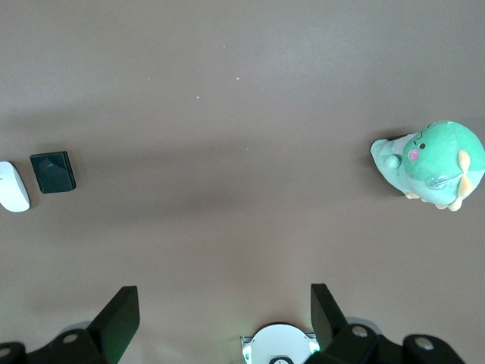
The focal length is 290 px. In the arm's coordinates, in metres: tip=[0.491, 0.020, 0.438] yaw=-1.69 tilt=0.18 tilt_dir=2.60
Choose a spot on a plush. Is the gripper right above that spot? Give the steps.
Plush: at (435, 164)
Where the gripper would land: (252, 151)
Offset right in the image ≈ 0.264 m
Offset up in the image ≈ 0.010 m, ignoring height (the point only appears below the landing spot because of the viewpoint)
Image right, in the arm's axes = (cos(yaw), sin(yaw)) = (cos(-1.69), sin(-1.69)) = (-0.119, -0.993)
Image up, in the arm's axes = (-sin(yaw), cos(yaw)) = (0.993, -0.119)
Move = offset right × image right + offset up × image up = 0.264 × (-0.119, -0.993) + 0.010 × (0.993, -0.119) = (-0.021, -0.263) m
Target = tip + move = (0.491, 0.020) + (-0.021, -0.263) = (0.470, -0.243) m
Length of the move = √((-0.021)² + (-0.263)²) = 0.264 m
Lined up (within 0.02 m)? 0.264 ≥ 0.02, so no
